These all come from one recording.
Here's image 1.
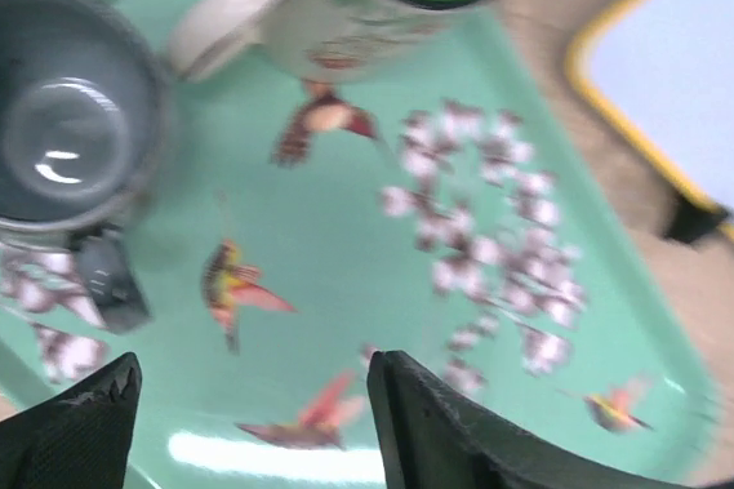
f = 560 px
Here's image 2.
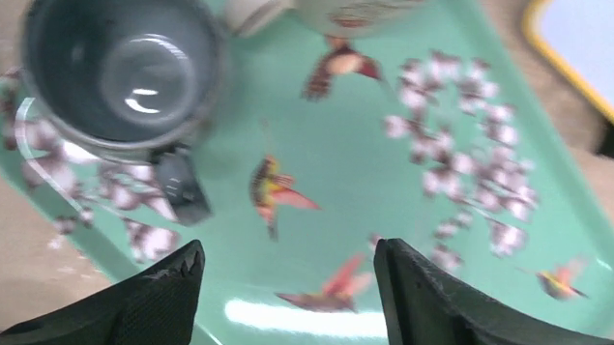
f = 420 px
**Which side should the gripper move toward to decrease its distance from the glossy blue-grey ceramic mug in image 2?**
left

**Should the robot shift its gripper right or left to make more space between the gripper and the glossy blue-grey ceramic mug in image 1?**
right

